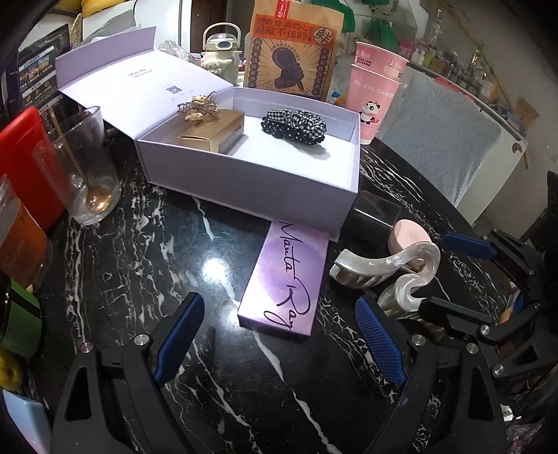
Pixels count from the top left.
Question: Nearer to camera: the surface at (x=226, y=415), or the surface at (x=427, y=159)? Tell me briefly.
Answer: The surface at (x=226, y=415), by the look of it.

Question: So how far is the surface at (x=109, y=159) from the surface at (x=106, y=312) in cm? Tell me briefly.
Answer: 15.1 centimeters

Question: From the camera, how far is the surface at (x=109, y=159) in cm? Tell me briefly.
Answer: 16.2 centimeters from the camera.

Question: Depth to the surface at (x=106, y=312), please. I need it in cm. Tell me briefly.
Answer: Somewhere near 12.5 centimeters.

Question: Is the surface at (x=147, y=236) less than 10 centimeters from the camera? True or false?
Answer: false

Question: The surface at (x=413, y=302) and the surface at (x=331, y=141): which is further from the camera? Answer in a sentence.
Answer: The surface at (x=331, y=141), it's more distant.

